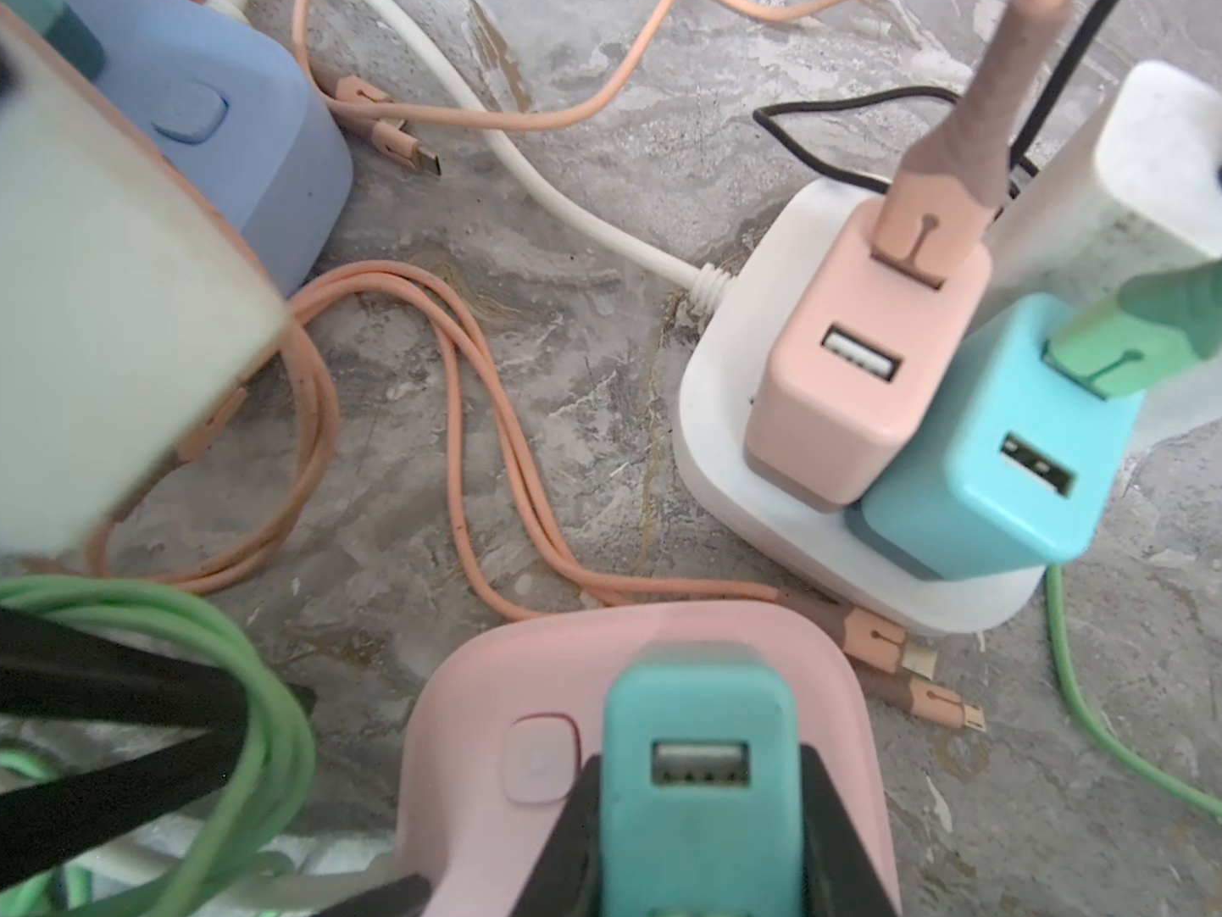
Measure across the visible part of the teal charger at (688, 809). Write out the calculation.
True span ≈ 2.5 cm
Endpoints: (601, 809), (802, 811)
Apparent span = √((802 - 601)² + (811 - 809)²) = 201 px
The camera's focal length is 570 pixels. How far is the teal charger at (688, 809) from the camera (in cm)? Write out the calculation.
Distance from the camera = focal length × true span / apparent span = 570 × 2.5 / 201 = 7.1 cm
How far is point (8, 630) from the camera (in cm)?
8.5
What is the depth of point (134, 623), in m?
0.101
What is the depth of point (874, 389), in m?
0.090
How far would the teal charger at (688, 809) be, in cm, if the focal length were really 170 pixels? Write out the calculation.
Distance from the camera = focal length × true span / apparent span = 170 × 2.5 / 201 = 2.1 cm
